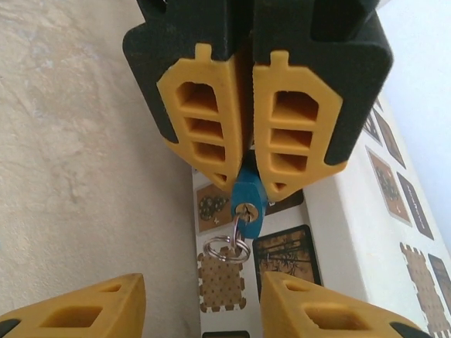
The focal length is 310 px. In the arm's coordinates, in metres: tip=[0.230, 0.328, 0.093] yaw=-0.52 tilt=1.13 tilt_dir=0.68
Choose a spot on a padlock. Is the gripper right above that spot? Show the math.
Padlock: pixel (246, 199)
Where the gripper would land: (107, 311)
Offset right in the picture ≈ 0.008 m
Offset up in the picture ≈ 0.026 m
Picture right, in the arm's axes = (cos(yaw), sin(yaw)) = (cos(-0.52), sin(-0.52)) = (0.868, -0.497)
Picture up, in the arm's axes = (-sin(yaw), cos(yaw)) = (0.497, 0.868)
Move = offset right × picture right + offset up × picture up = 0.008 × (0.868, -0.497) + 0.026 × (0.497, 0.868) = (0.020, 0.019) m
Goal = tip + move = (0.230, 0.328) + (0.020, 0.019) = (0.250, 0.347) m
Distance to move = √(0.020² + 0.019²) = 0.028 m
Lined up (within 0.02 m)? 0.028 ≥ 0.02, so no
